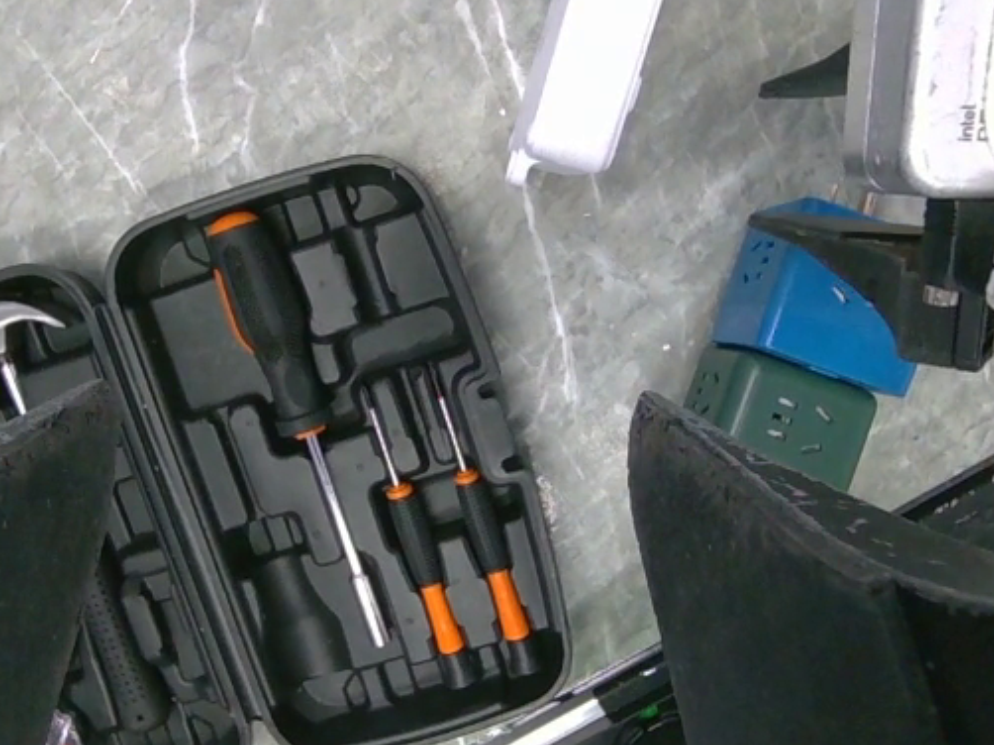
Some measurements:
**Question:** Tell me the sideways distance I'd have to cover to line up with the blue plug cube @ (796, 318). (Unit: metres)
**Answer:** right 0.147 metres

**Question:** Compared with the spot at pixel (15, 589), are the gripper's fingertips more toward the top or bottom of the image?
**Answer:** top

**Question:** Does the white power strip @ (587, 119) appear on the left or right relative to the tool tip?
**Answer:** right

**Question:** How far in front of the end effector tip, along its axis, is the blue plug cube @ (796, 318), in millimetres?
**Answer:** 113 millimetres

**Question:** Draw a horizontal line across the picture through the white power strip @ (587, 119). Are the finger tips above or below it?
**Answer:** below

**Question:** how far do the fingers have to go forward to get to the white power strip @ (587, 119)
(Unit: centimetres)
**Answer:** 15.4 centimetres

